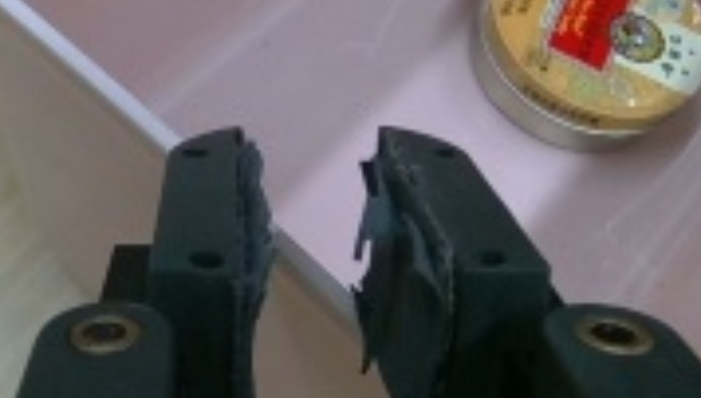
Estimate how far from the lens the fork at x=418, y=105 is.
I don't see the fork anywhere in the frame.
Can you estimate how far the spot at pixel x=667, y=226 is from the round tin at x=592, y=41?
2.4 inches
